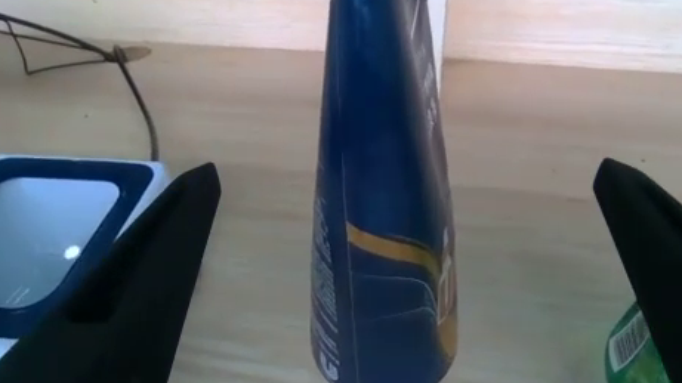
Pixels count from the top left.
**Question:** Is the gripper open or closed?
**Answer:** Open

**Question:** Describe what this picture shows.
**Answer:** A dark blue tube-like container with a gold band stands on a pale wooden surface between two black gripper fingers, with a white and blue object and a dark cable on the left and part of a green item with a barcode on the right.

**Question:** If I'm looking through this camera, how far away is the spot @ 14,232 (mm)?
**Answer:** Around 205 mm

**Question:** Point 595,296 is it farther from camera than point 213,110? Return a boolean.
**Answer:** False

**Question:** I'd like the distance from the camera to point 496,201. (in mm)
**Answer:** Around 302 mm

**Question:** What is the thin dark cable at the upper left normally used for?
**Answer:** Carrying power or data

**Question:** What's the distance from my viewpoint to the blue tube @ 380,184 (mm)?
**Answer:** Around 105 mm

